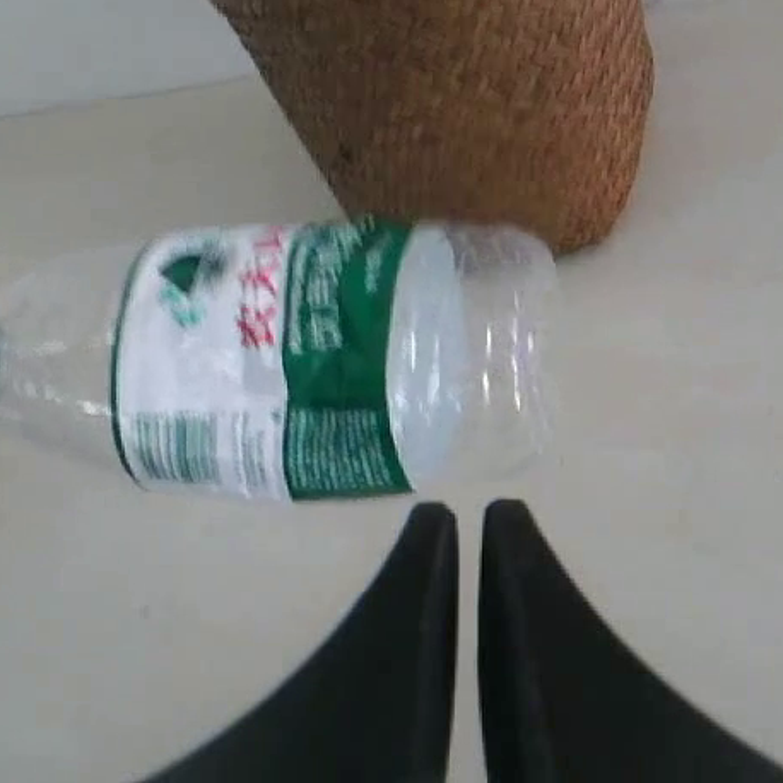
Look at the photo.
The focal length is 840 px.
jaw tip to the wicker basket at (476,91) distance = 0.313 meters.
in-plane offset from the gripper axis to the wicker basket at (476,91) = Right 0.007 meters and up 0.042 meters.
